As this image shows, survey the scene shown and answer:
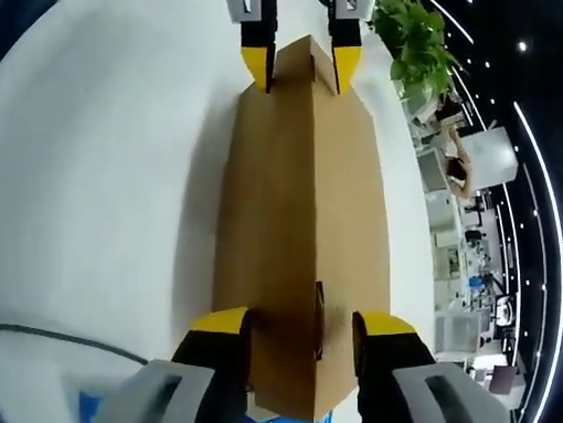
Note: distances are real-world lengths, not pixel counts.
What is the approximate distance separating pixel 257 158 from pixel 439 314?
2290 mm

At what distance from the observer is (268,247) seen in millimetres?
132

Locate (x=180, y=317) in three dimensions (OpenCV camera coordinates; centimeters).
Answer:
(-8.0, 8.2, 15.6)

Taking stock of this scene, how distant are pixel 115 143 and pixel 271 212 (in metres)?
0.137

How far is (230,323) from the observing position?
91 mm

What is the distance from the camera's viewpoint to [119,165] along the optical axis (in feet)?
0.479

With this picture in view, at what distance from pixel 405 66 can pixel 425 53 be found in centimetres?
7.3

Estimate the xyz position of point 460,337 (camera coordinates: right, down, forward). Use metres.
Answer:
(1.598, 1.157, 1.404)

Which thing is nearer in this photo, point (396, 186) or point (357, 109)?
point (357, 109)

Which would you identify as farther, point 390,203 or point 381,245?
point 390,203

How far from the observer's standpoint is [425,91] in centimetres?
50.0

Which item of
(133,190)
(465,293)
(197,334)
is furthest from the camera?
(465,293)

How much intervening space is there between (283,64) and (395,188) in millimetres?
487

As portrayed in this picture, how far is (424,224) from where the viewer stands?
74.8 centimetres

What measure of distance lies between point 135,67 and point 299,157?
186mm

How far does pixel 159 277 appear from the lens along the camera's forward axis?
154 millimetres

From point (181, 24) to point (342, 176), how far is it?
0.271m

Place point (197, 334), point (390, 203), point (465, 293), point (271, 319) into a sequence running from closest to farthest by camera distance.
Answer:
point (197, 334)
point (271, 319)
point (390, 203)
point (465, 293)

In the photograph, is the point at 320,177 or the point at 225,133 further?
the point at 225,133

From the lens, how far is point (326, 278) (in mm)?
109

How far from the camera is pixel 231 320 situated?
0.303 feet

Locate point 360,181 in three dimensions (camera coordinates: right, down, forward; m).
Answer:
(0.059, -0.022, 0.166)

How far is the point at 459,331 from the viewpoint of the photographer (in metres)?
1.429
